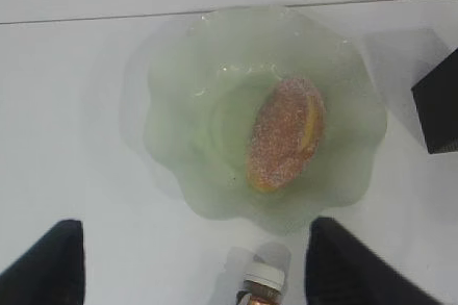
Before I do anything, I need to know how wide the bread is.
60 mm

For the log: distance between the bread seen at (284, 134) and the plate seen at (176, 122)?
104 mm

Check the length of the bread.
114 mm

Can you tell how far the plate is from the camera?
486 mm

